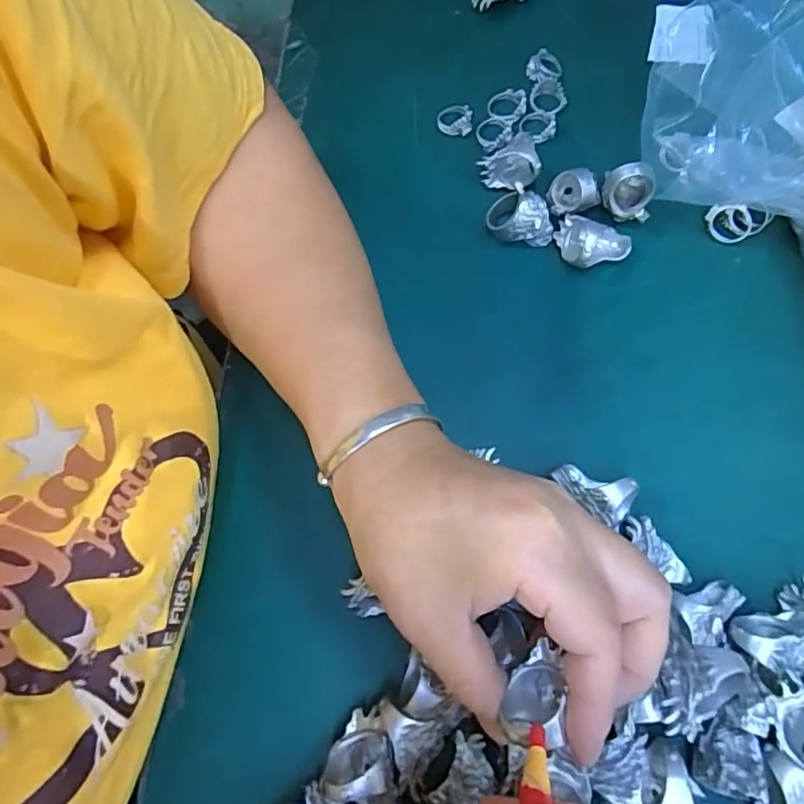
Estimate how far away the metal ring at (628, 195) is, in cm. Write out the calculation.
Endpoints: (629, 162), (629, 221)
True size: about 3.2 cm
Apparent size = 221 - 162 = 59 px
Focal length: about 570 px
Distance from the camera = focal length * true size / apparent size = 570 * 3.2 / 59 = 30.9 cm
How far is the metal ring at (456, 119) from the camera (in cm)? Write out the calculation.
Endpoints: (436, 121), (472, 121)
True size: about 2.2 cm
Apparent size = 472 - 436 = 36 px
Distance from the camera = focal length * true size / apparent size = 570 * 2.2 / 36 = 34.8 cm
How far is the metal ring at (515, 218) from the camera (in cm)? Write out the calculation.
Endpoints: (485, 223), (552, 223)
True size: about 3.6 cm
Apparent size = 552 - 485 = 67 px
Distance from the camera = focal length * true size / apparent size = 570 * 3.6 / 67 = 30.6 cm
